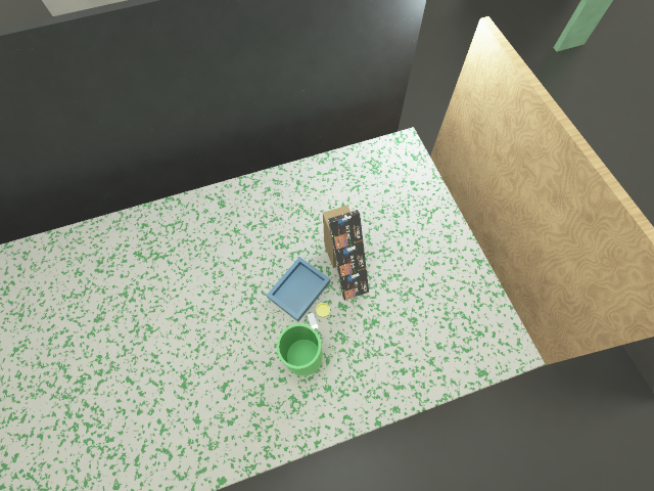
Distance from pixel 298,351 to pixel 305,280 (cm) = 15.8 cm
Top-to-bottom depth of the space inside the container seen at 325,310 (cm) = 0.9 cm
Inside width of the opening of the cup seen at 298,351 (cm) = 7.2 cm
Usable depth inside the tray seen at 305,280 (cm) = 1.7 cm
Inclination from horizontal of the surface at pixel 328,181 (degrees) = 0 deg
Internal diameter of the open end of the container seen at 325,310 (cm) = 2.8 cm
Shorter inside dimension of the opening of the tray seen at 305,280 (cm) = 7.2 cm
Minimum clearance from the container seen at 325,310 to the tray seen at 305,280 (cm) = 1.3 cm
